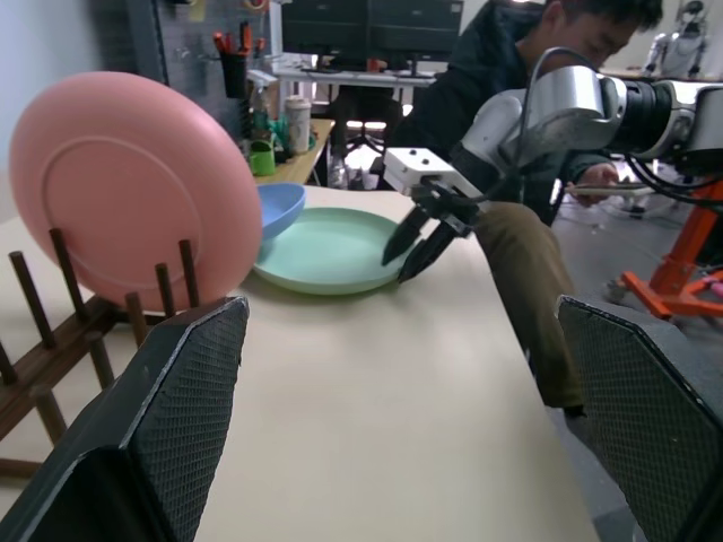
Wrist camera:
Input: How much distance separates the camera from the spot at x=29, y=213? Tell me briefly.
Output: Roughly 323 millimetres.
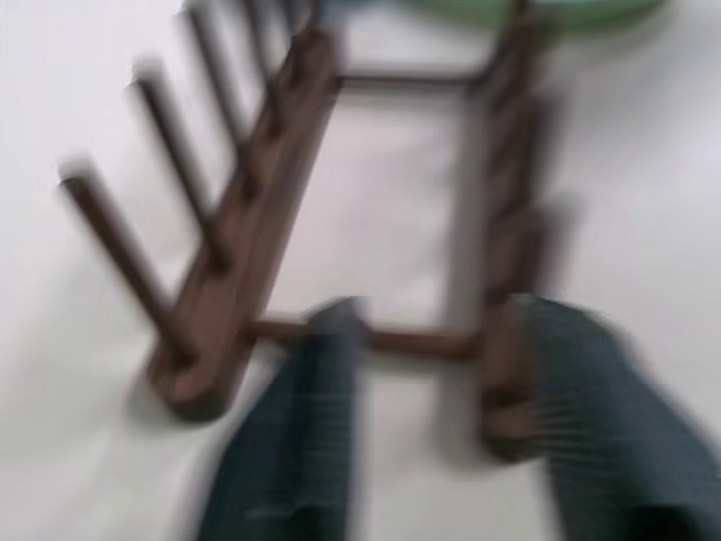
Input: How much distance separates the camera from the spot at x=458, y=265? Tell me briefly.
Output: Roughly 219 millimetres.
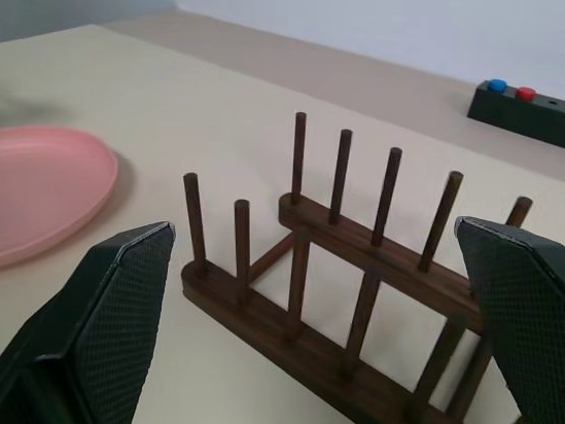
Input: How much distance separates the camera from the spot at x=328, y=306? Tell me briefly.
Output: Roughly 269 millimetres.
